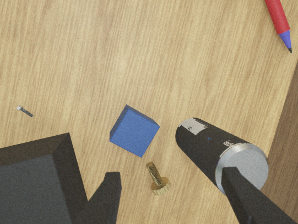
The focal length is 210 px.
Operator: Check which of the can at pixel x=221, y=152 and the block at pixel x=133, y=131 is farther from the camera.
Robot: the block
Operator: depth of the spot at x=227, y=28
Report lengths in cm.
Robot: 30.3 cm
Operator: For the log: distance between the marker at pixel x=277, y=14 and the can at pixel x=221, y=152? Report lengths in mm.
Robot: 234 mm
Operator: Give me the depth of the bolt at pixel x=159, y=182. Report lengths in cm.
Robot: 30.2 cm
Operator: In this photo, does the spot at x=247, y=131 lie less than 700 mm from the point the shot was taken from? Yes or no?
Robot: yes
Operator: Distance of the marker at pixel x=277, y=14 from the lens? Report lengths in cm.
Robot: 29.6 cm
